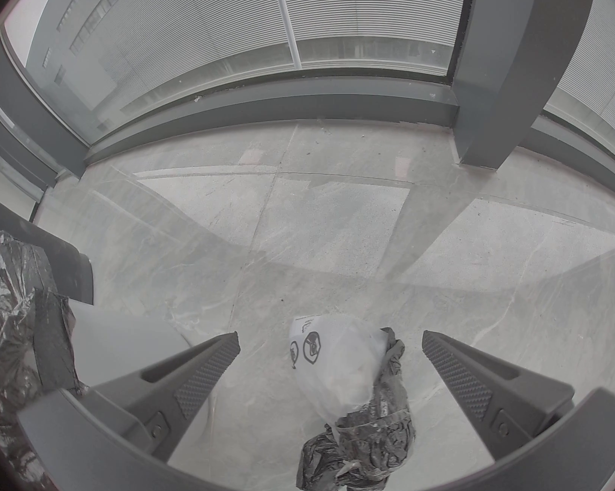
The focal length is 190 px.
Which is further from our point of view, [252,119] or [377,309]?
[252,119]

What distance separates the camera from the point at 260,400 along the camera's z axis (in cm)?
18.0

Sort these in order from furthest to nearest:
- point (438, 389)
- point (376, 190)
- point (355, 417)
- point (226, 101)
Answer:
point (226, 101)
point (376, 190)
point (438, 389)
point (355, 417)

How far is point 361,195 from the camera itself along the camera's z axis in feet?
0.766

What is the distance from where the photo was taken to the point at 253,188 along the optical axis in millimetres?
276

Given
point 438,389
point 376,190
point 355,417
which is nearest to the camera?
point 355,417

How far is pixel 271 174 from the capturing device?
0.278 m

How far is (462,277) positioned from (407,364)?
0.359 feet

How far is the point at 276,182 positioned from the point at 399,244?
18.4cm

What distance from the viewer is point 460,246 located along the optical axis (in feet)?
0.604

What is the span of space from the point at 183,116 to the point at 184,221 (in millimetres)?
260

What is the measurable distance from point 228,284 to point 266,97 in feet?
1.002

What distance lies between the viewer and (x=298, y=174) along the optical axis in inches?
10.47

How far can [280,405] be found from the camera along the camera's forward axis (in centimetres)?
17.5

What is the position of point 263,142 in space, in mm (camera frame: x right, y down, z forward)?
(-77, -175, 307)

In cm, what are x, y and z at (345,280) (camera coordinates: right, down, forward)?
(4.0, 3.8, 20.5)

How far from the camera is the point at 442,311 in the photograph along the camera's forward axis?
169 mm

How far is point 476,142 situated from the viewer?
17.4 centimetres

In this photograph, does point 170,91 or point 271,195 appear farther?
point 170,91

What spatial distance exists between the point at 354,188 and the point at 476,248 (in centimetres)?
16.7

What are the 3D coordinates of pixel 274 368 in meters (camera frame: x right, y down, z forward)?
(-0.037, 0.131, 0.190)

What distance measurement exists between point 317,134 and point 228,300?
0.274 m
